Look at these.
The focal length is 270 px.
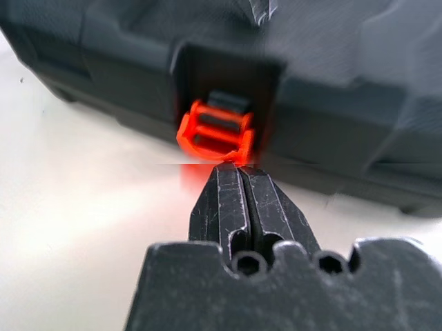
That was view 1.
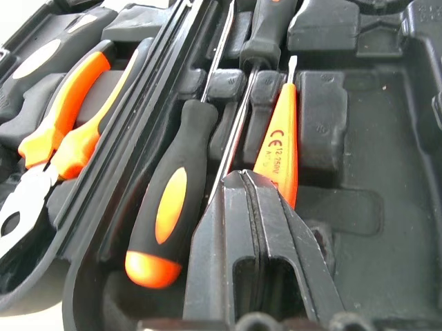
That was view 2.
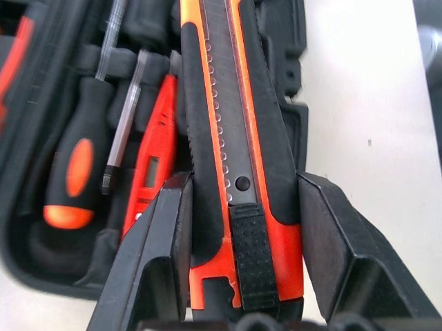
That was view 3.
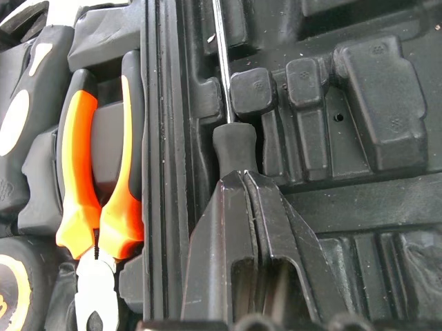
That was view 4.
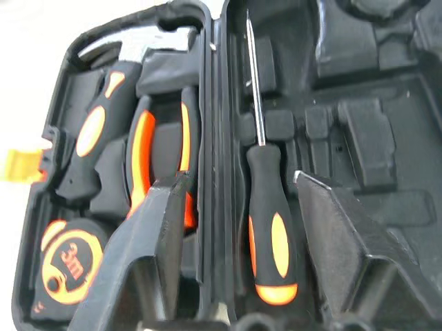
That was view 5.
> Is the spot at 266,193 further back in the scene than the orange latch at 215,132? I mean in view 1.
no
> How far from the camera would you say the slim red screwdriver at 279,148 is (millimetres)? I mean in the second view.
109
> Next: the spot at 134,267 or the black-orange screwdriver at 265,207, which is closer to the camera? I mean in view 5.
spot at 134,267
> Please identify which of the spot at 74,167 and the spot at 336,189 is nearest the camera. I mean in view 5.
spot at 336,189
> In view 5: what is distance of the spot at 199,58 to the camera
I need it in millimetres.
195
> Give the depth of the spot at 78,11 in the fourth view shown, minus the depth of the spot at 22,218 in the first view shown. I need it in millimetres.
34
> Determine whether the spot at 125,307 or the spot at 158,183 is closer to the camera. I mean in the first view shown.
spot at 125,307
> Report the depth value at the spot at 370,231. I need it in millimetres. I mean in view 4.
100
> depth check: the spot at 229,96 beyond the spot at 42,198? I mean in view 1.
no
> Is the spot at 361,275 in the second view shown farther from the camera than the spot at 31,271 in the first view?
no
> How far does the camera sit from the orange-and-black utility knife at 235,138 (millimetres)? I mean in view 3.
104
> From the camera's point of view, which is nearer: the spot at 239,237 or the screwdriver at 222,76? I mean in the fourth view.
spot at 239,237
